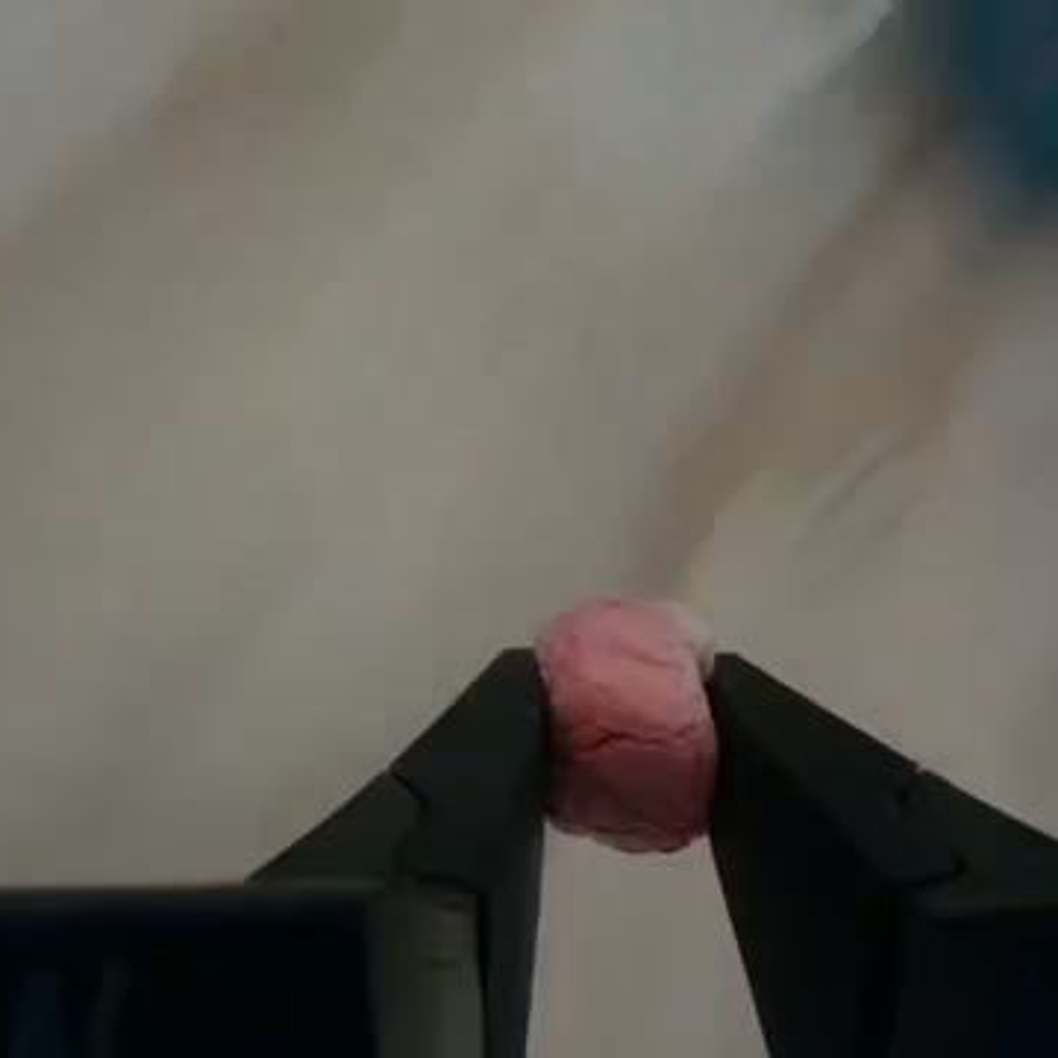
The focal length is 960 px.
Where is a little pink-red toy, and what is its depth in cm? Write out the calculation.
Pixel: (627, 656)
Edges: (622, 600), (631, 849)
Span in pixels = √((631 − 622)² + (849 − 600)²) = 249 px
Physical span ≈ 2.6 cm
Depth = focal length × physical span ÷ span in pixels = 960 × 2.6 ÷ 249 = 10.0 cm
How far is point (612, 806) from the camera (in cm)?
9.0
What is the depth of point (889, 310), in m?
0.243
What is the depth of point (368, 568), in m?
0.168
